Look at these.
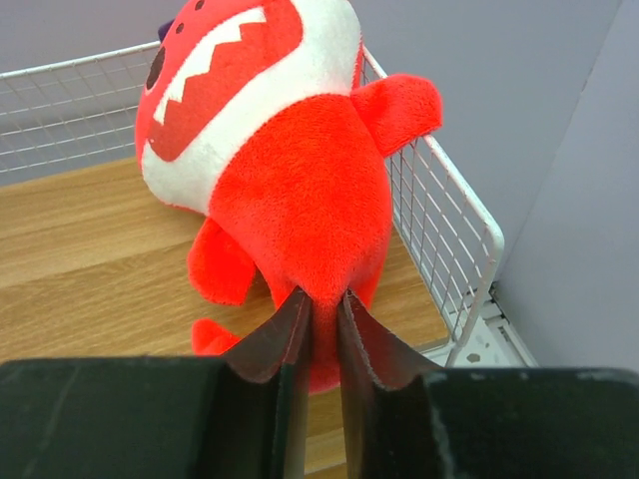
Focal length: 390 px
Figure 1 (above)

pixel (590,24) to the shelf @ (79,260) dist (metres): 0.44
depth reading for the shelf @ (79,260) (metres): 0.22
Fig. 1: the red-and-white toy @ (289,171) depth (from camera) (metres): 0.14
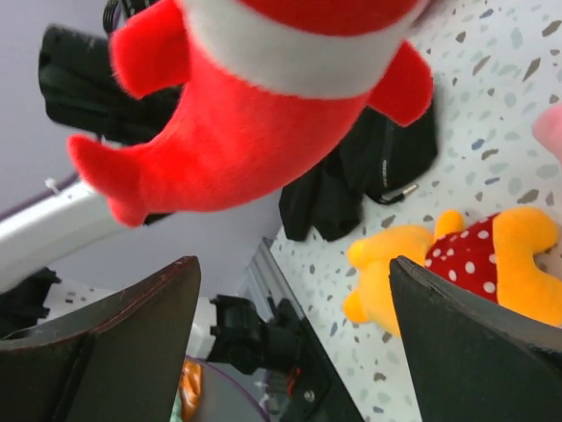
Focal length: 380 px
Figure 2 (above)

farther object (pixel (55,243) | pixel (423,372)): pixel (55,243)
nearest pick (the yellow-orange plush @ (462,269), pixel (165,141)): pixel (165,141)
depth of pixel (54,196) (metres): 0.35
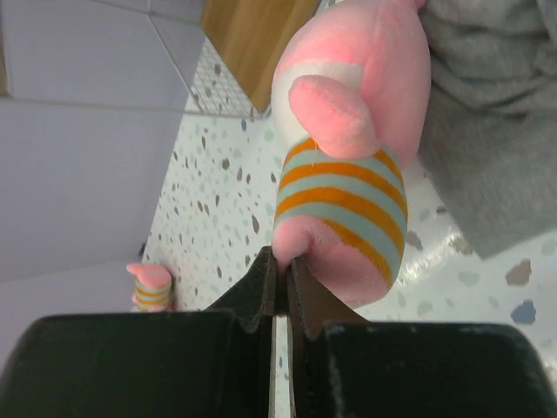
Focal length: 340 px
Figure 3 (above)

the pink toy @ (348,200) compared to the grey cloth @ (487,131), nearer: pink toy
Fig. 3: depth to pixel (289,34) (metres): 0.34
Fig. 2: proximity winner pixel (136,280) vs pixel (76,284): pixel (76,284)
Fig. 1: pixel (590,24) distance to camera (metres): 0.34
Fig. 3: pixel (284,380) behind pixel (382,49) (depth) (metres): 0.29
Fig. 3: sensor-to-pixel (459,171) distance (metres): 0.23
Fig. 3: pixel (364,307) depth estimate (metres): 0.32
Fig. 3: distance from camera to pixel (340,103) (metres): 0.14
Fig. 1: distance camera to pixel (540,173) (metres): 0.47
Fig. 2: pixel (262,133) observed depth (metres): 0.13
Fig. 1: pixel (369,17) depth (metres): 0.29
